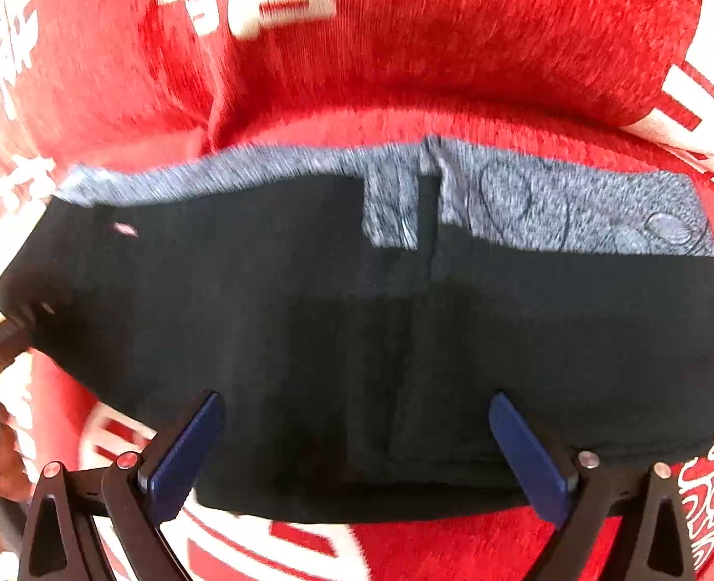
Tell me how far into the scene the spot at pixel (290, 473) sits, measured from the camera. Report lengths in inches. About 5.3 inches
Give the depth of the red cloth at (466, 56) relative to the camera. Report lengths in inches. About 5.6 inches
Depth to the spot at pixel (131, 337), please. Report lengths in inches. About 7.3 inches
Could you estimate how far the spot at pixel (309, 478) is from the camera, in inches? About 5.3 inches
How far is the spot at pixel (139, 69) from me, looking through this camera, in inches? About 6.6 inches
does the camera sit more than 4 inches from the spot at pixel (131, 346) Yep
